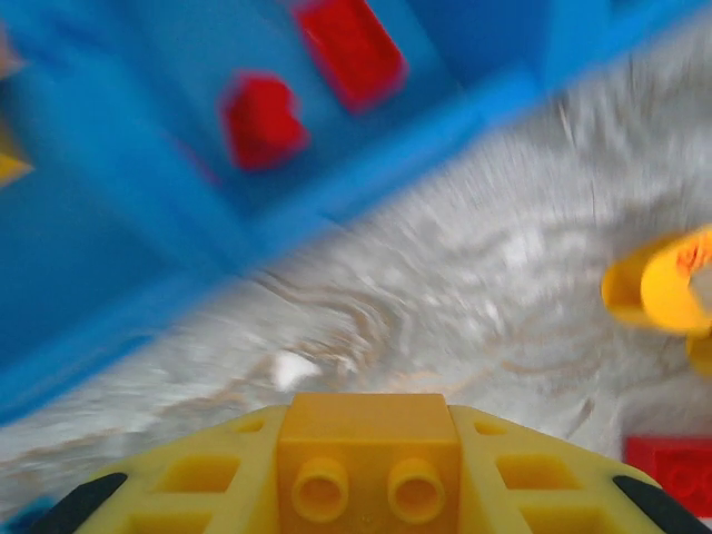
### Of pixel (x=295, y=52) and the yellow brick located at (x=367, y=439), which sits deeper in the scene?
Pixel (x=295, y=52)

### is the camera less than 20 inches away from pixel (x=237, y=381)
Yes

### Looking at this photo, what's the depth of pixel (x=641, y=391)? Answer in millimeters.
Around 224 millimeters

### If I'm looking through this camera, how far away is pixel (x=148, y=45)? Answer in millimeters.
Around 217 millimeters

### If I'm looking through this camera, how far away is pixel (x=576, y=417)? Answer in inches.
Around 9 inches

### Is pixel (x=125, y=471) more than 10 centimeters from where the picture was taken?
No

